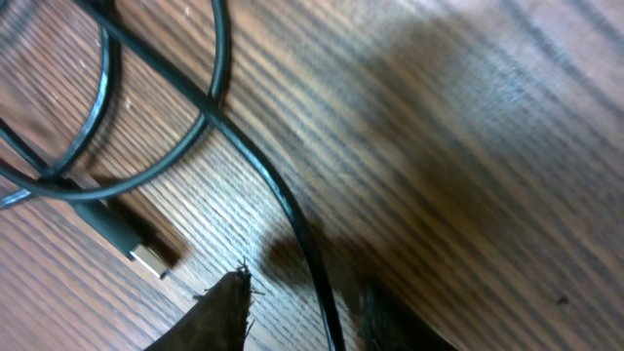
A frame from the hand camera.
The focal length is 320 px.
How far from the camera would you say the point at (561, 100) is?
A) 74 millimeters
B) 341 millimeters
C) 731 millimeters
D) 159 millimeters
A
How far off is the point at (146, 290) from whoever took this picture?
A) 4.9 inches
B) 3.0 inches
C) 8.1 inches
A
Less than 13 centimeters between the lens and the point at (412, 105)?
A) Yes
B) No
A
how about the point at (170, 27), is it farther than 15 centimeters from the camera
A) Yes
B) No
B
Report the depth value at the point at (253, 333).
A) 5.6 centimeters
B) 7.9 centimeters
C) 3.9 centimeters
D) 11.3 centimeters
D
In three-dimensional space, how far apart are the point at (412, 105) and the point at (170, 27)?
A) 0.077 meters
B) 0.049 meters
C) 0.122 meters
A
